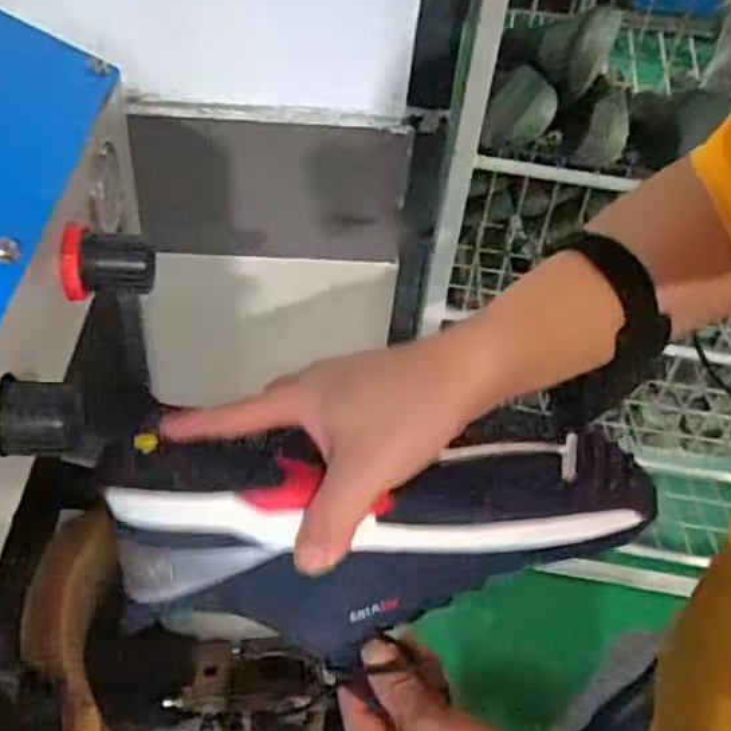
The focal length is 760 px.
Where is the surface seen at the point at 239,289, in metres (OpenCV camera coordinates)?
(-0.183, -0.111, 1.098)

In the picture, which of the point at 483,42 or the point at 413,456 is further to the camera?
the point at 483,42

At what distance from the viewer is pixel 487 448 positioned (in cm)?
44.2

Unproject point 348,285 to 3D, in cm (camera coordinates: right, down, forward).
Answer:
(-2.6, -11.8, 111.5)

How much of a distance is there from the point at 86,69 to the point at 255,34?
783mm

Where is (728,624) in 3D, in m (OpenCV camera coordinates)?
(0.184, 0.131, 0.391)

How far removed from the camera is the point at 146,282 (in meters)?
0.344

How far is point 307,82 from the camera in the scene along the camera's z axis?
52.86 inches

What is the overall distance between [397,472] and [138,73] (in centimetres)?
92.6

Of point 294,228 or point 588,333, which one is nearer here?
point 588,333

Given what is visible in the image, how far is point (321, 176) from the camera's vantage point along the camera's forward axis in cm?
99.1

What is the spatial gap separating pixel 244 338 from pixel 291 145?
31.3 cm

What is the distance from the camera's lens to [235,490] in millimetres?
393

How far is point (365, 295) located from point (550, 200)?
43.5 centimetres

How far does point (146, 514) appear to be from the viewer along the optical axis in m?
0.399

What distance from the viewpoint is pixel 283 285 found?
110.4 centimetres

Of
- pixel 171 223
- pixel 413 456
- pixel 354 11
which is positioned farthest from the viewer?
pixel 354 11

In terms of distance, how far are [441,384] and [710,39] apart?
4.596 ft

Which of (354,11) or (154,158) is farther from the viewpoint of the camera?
(354,11)

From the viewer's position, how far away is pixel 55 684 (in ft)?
1.334

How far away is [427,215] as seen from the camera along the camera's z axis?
1.055 m

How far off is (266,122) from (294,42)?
334mm

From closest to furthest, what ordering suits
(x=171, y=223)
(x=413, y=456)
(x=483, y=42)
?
1. (x=413, y=456)
2. (x=483, y=42)
3. (x=171, y=223)
